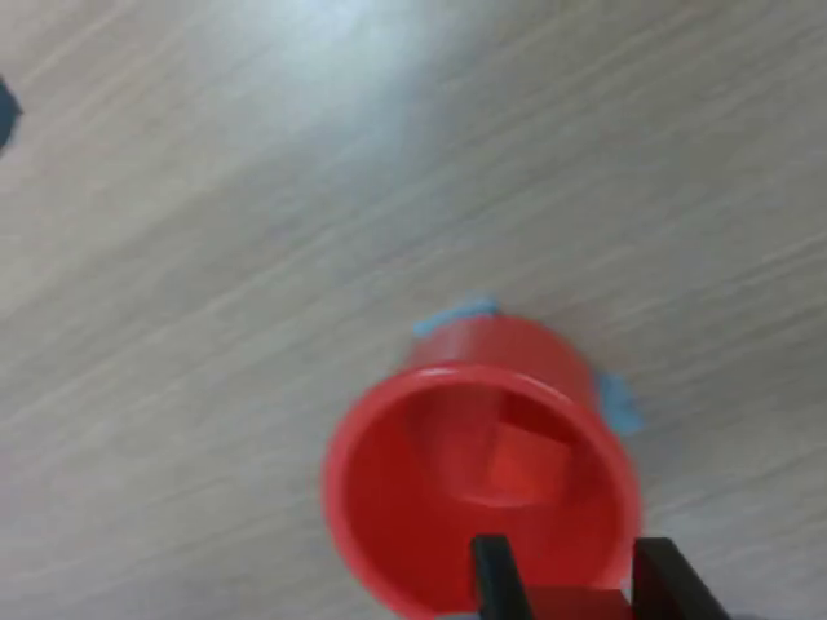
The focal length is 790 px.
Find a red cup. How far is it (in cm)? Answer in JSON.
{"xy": [427, 490], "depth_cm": 30.8}
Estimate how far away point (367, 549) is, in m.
0.255
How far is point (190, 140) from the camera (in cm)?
29.6
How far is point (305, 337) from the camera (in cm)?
31.3
